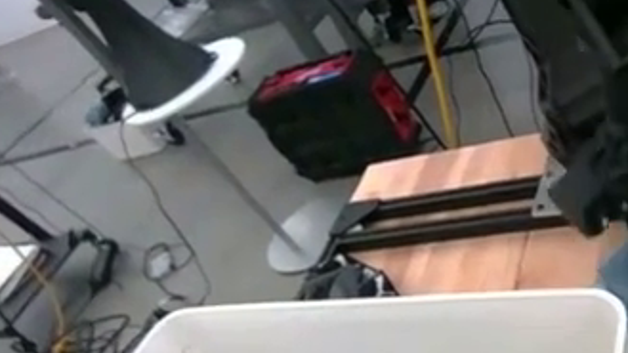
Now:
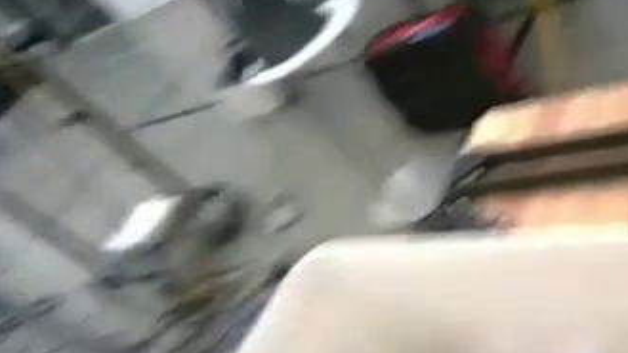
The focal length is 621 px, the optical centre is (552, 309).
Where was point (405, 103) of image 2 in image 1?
[297, 148]
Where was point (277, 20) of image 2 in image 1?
[152, 61]
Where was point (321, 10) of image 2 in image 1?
[206, 51]
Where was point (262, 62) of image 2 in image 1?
[135, 104]
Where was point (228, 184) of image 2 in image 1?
[102, 227]
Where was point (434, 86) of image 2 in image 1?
[328, 132]
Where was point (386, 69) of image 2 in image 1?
[276, 113]
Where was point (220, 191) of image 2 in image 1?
[94, 235]
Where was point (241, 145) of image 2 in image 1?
[116, 188]
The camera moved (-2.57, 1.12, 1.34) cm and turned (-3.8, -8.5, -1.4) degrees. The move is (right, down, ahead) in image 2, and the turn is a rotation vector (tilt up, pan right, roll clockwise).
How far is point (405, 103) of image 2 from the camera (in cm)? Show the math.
Match in image 1: (297, 148)
Lens distortion: small
With the camera's turn undone = (297, 148) rotated by (3.8, 8.5, 1.4) degrees = (400, 107)
Parallax in x = 400 - 405 = -5 px, too small to triangulate
Depth ≈ 247.6 cm
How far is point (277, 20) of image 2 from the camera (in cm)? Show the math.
Match in image 1: (152, 61)
Lens distortion: small
With the camera's turn undone = (152, 61) rotated by (3.8, 8.5, 1.4) degrees = (269, 25)
Parallax in x = 269 - 277 = -8 px, too small to triangulate
Depth ≈ 179.9 cm
